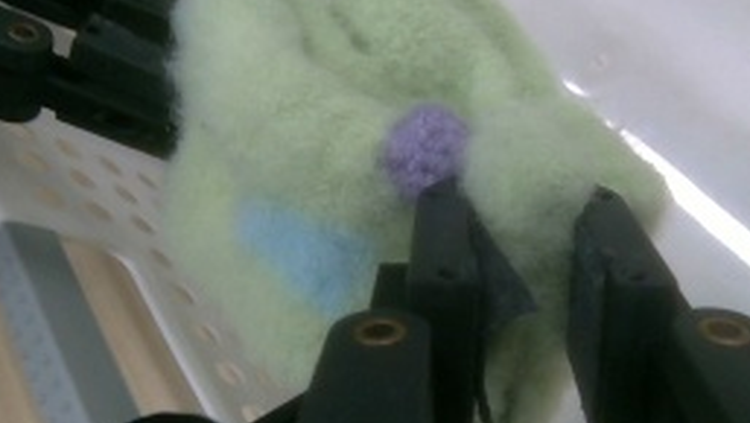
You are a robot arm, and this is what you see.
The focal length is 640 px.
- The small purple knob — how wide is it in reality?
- Around 1.4 cm.
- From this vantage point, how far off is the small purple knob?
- Around 9.5 cm.
